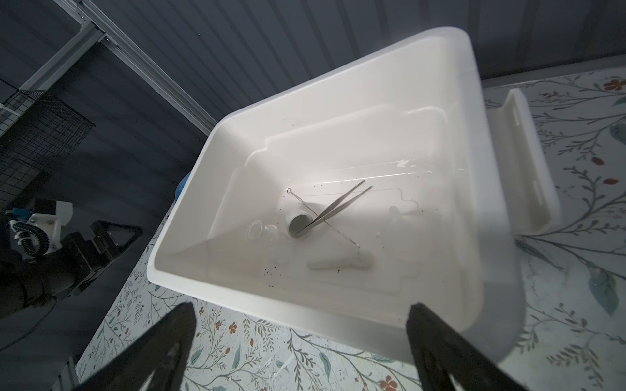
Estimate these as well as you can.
Considering the white pestle near column 338, row 262 and the metal tweezers near column 335, row 209, the object closer to the gripper's fingertips is the white pestle.
In the camera's frame, moving the small white mortar near column 300, row 225 to where the white pestle near column 338, row 262 is takes 5.6 cm to the right, 4.6 cm down and 3.4 cm back.
